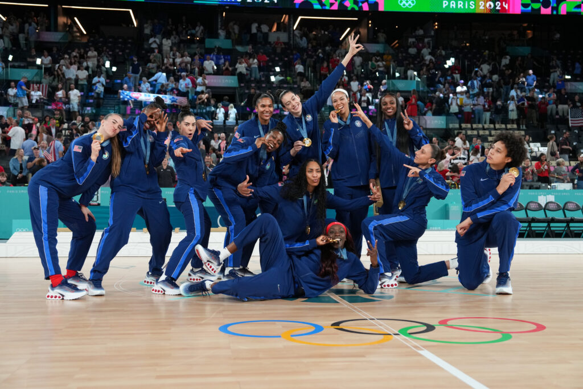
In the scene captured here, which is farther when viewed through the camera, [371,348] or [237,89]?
[237,89]

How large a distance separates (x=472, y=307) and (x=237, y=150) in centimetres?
267

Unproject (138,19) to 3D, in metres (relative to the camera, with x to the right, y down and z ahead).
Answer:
(-6.86, -7.87, 26.53)

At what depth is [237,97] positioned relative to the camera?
1770cm

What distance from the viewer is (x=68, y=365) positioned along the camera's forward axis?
292 centimetres

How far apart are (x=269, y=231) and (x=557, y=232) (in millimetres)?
9557

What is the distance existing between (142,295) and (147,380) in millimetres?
2983

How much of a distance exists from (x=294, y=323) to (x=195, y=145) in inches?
109

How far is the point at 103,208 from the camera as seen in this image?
1087 cm

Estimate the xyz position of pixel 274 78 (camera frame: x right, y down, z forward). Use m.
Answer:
(-0.57, -3.93, 20.11)

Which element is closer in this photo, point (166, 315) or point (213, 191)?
point (166, 315)

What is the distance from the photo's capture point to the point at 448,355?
311 centimetres

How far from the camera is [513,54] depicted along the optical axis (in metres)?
25.3

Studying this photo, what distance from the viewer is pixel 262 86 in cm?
1977

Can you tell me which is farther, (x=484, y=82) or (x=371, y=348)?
(x=484, y=82)

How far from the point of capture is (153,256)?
6.19m

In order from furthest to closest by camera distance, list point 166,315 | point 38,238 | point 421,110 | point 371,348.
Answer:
point 421,110
point 38,238
point 166,315
point 371,348

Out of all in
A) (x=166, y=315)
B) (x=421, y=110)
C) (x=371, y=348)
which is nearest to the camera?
(x=371, y=348)

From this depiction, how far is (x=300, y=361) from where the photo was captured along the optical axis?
2996 millimetres

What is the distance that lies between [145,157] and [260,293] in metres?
1.79

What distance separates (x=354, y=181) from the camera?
6336 mm

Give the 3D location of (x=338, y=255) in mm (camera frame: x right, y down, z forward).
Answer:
(419, 544, 5273)

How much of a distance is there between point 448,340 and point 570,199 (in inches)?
404
